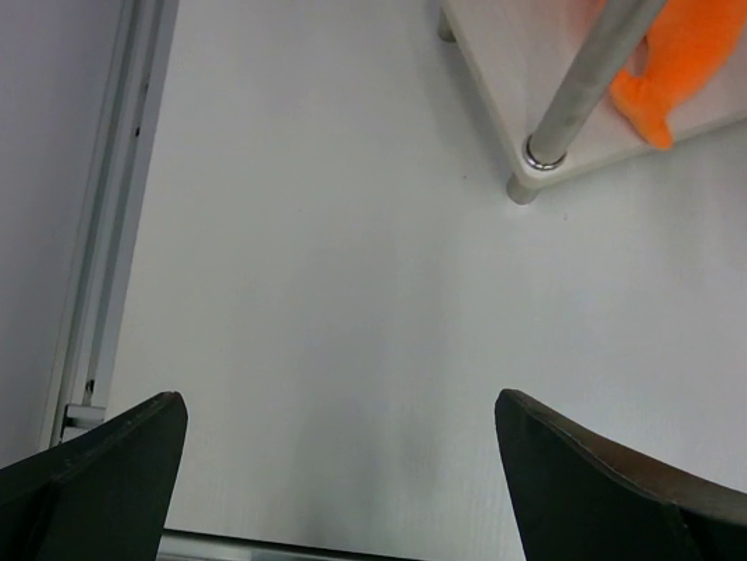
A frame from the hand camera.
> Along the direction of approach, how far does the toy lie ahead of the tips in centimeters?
30.0 centimeters
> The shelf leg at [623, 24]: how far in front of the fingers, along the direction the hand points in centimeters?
18.9 centimeters
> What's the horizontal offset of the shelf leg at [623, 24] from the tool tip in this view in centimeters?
13.0 centimeters to the right
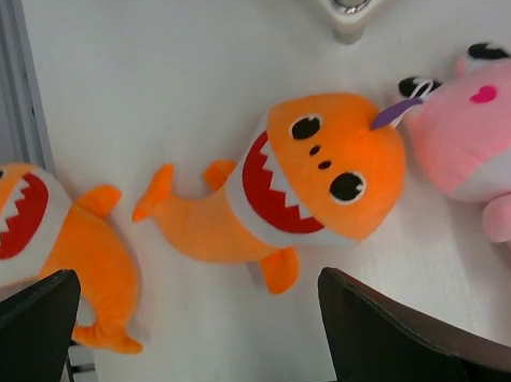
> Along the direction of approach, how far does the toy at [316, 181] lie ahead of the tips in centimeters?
12.4 centimeters
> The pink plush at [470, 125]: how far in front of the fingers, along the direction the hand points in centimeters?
14.1 centimeters
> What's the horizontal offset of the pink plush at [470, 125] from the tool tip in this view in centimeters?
17.5 centimeters to the right
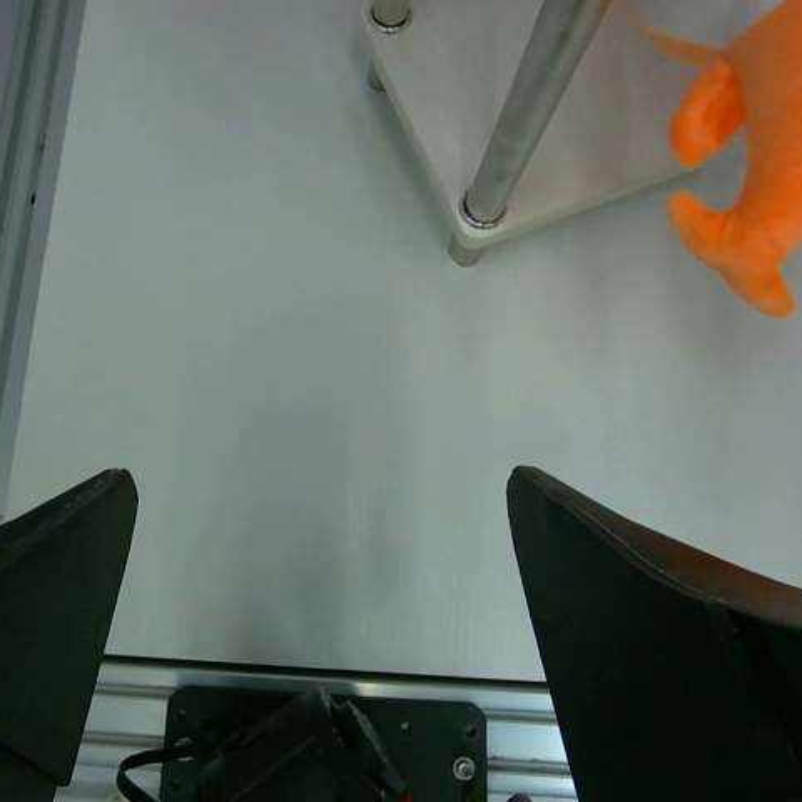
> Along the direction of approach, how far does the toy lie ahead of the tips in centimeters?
19.5 centimeters
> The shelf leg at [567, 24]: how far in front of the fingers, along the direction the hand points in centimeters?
20.1 centimeters
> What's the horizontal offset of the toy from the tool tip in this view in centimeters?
18.7 centimeters to the right
